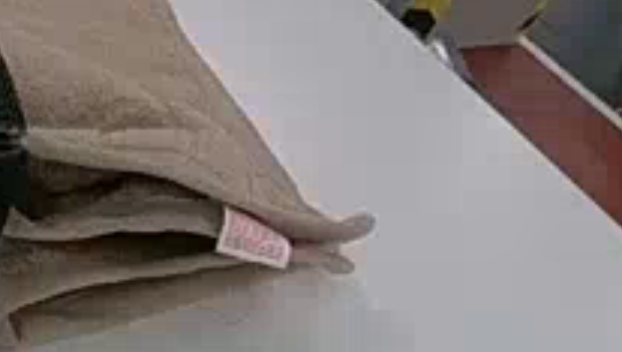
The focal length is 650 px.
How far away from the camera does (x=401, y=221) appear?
35.2 centimetres

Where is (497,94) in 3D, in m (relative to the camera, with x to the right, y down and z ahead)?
(0.696, -0.310, 2.536)

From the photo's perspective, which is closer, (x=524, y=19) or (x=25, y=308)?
(x=25, y=308)

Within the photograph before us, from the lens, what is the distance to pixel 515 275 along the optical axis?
361 mm

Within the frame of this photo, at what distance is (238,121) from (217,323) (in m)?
0.12

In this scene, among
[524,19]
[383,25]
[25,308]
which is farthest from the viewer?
[524,19]

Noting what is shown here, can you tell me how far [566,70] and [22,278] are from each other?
10.258 feet

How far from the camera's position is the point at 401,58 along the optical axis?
487mm

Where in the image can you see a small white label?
[253, 239]

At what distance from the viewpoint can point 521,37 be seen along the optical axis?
3.10 metres

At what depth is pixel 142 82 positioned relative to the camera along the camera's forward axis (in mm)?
320

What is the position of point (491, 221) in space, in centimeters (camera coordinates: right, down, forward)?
(10.2, 2.5, 38.8)

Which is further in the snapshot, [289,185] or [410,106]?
[410,106]

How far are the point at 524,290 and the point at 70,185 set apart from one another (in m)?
0.24

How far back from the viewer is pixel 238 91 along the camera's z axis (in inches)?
14.60

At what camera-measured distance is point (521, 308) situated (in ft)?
1.13

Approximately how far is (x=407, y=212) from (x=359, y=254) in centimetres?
5.3

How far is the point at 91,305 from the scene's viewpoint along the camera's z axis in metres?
0.23
